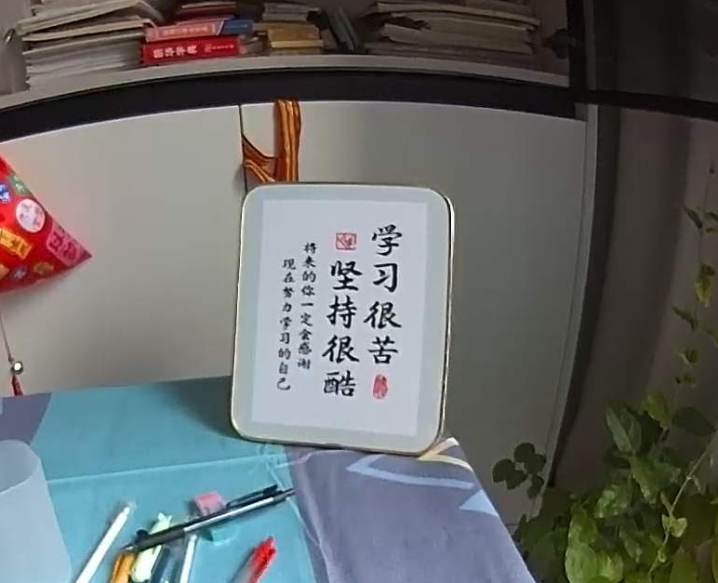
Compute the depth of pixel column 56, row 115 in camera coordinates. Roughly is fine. 71 cm
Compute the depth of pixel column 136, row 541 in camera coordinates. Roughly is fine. 34 cm
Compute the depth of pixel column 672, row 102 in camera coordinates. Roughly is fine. 64 cm
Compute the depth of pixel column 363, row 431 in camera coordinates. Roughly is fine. 49 cm
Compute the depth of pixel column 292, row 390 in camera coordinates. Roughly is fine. 51 cm
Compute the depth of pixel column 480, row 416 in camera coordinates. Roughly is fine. 97 cm
